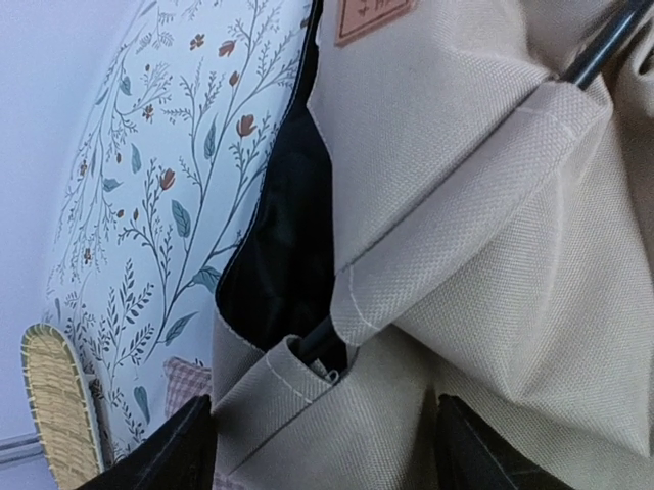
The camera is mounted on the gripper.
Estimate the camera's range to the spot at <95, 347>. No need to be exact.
Roughly 10 inches from the viewpoint.

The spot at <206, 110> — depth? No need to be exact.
It's 9 inches away.

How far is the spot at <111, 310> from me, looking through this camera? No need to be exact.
The depth is 10 inches.

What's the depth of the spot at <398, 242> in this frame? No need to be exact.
Maybe 3 inches.

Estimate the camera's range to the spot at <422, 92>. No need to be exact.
Estimated at 3 inches.

